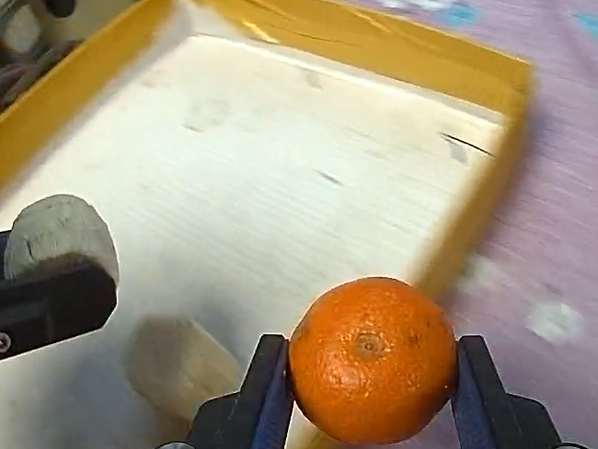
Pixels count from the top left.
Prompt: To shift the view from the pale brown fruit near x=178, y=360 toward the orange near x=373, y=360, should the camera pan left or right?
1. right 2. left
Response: 1

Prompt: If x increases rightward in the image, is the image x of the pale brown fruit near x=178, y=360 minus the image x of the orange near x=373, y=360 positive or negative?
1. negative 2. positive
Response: 1

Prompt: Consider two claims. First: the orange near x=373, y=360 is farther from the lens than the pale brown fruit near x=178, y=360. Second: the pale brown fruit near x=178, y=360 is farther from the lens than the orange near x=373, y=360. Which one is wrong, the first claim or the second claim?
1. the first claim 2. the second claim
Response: 1

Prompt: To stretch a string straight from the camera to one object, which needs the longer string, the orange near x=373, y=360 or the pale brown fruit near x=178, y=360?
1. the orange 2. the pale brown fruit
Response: 2

